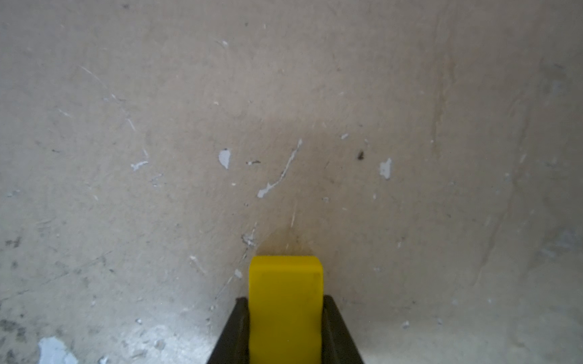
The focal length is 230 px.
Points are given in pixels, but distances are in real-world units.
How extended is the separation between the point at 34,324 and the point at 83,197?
5.6 centimetres

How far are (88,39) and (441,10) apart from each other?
0.512ft

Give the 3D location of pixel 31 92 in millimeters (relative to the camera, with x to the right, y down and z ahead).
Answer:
(-112, -36, 92)

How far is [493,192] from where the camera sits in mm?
108

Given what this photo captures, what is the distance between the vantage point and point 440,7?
106 mm

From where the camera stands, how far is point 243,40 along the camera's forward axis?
0.099m

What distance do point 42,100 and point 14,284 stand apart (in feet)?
0.248

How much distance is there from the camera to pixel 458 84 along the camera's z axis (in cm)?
10.7

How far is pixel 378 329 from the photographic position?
10.4 centimetres

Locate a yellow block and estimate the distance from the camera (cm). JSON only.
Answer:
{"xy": [286, 297], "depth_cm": 8.2}

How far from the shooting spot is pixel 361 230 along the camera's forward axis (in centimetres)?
10.4

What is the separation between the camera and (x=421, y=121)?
4.16 inches

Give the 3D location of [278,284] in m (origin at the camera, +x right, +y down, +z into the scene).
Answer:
(-0.005, 0.035, 0.082)

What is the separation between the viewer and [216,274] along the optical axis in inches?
3.89

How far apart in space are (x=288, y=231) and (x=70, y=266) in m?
0.096
